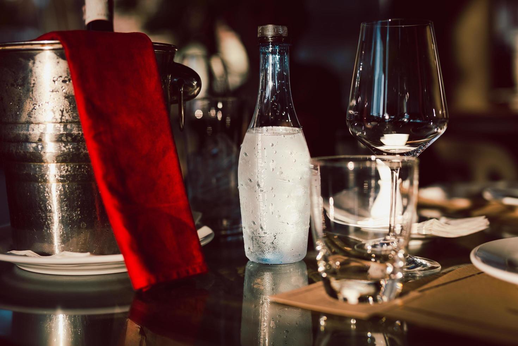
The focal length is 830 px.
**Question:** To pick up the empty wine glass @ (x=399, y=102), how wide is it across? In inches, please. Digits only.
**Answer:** 3.5

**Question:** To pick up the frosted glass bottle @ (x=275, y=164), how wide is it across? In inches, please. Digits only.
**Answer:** 2.5

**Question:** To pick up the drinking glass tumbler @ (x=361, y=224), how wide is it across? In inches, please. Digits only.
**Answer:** 3.0

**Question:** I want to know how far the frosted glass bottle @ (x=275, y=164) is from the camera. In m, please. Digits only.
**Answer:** 0.759

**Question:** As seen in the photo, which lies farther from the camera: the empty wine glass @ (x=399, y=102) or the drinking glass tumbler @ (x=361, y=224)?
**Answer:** empty wine glass

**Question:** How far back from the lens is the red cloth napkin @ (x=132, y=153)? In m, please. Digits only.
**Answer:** 0.712

